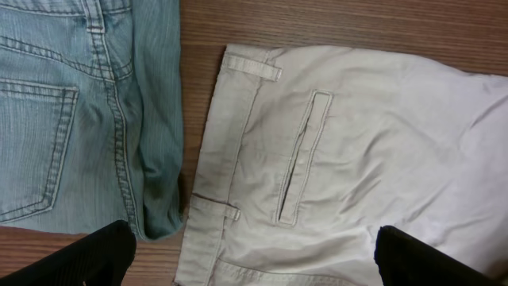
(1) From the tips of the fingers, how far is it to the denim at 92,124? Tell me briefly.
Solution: Something like 0.192 meters.
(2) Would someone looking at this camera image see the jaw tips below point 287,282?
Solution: No.
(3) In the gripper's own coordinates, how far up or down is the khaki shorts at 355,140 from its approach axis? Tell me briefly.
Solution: The gripper should go 0.046 meters down.
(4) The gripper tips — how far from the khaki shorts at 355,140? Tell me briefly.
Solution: My estimate: 0.214 meters.
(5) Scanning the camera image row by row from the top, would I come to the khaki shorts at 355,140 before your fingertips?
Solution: Yes.
